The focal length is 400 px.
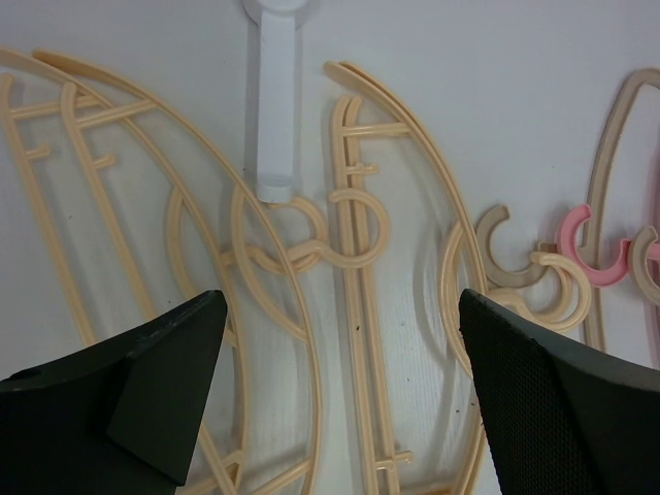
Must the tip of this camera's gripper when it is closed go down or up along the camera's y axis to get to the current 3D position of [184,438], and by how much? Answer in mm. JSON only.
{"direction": "down", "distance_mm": 35}

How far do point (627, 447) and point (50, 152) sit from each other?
371 millimetres

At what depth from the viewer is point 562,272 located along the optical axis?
36.5 cm

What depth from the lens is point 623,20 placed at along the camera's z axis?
1.384 ft

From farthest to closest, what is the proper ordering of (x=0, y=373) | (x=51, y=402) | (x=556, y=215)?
1. (x=556, y=215)
2. (x=0, y=373)
3. (x=51, y=402)

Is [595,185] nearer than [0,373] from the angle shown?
No

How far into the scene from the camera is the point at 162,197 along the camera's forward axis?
1.036 feet

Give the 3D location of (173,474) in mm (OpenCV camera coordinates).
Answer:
(-43, 61, 107)

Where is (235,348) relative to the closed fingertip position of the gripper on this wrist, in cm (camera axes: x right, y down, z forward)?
(-7.8, 5.9, 16.4)

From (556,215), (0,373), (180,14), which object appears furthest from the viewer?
(556,215)

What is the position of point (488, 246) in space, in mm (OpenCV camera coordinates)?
(138, -1, 363)

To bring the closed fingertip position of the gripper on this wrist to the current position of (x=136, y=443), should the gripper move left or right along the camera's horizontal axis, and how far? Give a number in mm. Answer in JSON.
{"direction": "left", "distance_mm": 45}

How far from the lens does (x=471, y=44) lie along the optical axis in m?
0.384

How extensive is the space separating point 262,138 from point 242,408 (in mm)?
210

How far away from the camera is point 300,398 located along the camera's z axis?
0.319 metres

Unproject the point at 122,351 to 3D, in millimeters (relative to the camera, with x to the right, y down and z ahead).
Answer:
(-48, 23, 90)

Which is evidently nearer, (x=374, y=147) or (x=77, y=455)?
(x=77, y=455)

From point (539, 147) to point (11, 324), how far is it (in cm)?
46.7

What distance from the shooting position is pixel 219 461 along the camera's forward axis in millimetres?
293

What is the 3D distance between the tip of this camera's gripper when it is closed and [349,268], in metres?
0.175

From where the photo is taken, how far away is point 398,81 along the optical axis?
0.365m

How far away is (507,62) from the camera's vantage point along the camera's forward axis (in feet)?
1.279

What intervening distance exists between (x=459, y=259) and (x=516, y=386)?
261mm

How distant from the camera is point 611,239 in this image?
0.389m

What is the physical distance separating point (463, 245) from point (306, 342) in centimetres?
15.9

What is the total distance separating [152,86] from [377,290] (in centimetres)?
24.9

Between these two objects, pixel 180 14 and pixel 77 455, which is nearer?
pixel 77 455
